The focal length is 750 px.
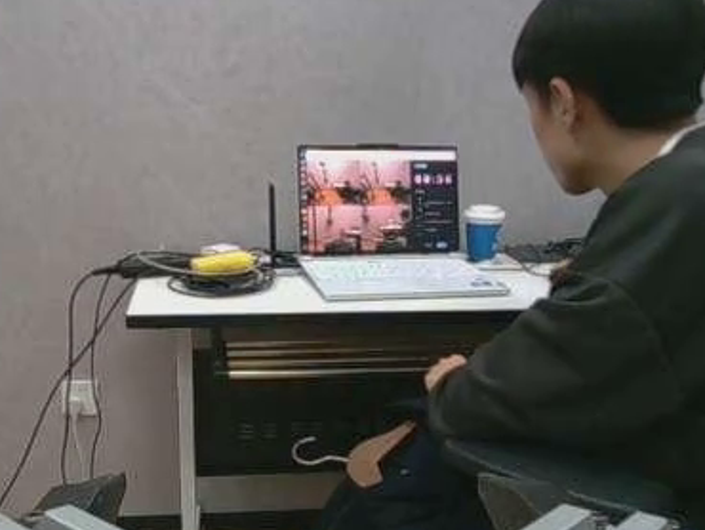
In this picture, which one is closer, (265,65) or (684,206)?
(684,206)

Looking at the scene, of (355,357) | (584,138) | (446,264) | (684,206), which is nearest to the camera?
(684,206)

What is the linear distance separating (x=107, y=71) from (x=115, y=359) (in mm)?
651

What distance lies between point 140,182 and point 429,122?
669 mm

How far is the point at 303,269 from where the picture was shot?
1484 millimetres

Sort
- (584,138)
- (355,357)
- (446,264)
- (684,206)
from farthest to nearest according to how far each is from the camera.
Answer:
1. (446,264)
2. (355,357)
3. (584,138)
4. (684,206)

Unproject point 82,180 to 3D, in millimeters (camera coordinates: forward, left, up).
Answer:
(1626, 600, 190)

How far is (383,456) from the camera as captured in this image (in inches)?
42.08

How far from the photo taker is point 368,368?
4.302ft

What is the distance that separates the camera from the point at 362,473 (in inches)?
41.11

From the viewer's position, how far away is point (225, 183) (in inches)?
66.54

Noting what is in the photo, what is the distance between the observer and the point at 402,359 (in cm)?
133.2

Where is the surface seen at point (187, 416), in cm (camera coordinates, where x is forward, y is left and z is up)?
(151.6, 34.3, -31.6)

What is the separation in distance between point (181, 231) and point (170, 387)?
1.236ft

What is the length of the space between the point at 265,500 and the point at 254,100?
0.985 metres

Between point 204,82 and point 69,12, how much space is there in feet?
1.037

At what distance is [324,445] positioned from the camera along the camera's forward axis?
1650 millimetres

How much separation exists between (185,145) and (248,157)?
14.2 centimetres

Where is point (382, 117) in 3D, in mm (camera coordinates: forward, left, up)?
(1731, -62, 331)

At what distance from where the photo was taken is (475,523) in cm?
95.2

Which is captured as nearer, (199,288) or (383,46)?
(199,288)

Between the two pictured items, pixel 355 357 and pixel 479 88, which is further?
pixel 479 88

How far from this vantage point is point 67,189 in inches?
63.89
